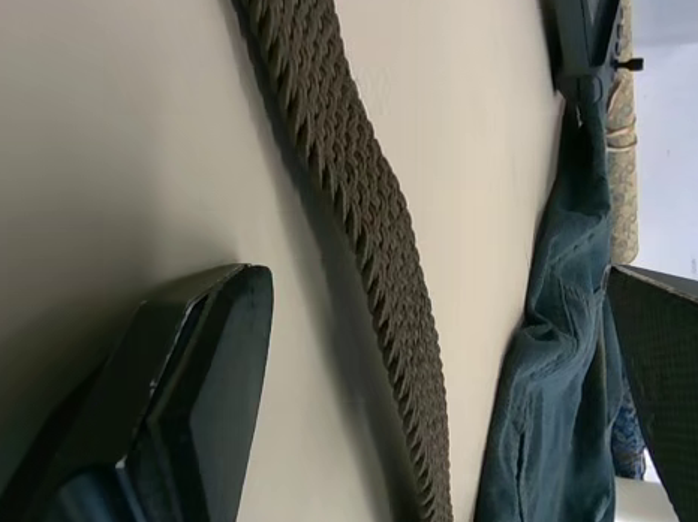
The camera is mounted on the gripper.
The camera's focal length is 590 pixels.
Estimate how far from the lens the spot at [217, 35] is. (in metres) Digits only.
0.095
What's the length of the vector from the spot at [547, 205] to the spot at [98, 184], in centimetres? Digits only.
35.5
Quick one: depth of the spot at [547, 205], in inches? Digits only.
15.4
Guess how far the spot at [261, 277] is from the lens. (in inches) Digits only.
3.4
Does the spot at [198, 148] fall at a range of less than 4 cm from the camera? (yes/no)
No.
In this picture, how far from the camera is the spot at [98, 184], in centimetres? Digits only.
7.8
